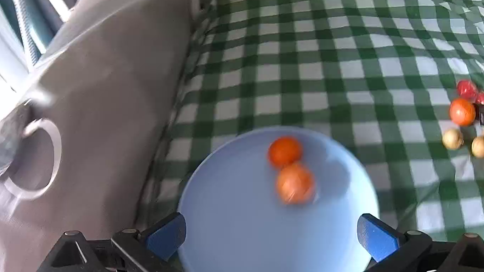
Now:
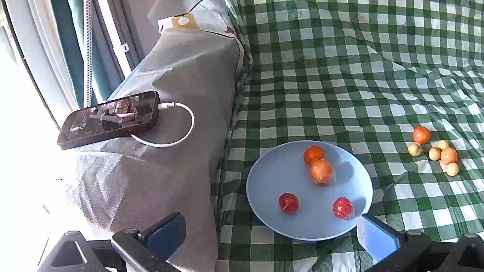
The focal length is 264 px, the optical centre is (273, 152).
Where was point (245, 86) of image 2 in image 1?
[207, 36]
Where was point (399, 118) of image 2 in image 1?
[429, 79]
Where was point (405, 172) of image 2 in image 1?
[435, 180]
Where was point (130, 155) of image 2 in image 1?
[4, 212]
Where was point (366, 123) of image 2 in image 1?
[380, 86]
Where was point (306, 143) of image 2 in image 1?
[274, 133]
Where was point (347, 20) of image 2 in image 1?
out of view
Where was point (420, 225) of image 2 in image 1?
out of view
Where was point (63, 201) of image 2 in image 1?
out of view
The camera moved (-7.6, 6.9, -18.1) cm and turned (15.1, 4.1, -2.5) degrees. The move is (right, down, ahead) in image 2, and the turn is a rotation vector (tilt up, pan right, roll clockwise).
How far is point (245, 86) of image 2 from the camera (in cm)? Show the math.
In image 1: (207, 36)
Lens distortion: too large to triangulate
Depth by eye ≈ 65.0 cm
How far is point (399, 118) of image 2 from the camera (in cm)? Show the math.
In image 1: (429, 79)
Lens distortion: too large to triangulate
Depth by eye ≈ 53.7 cm
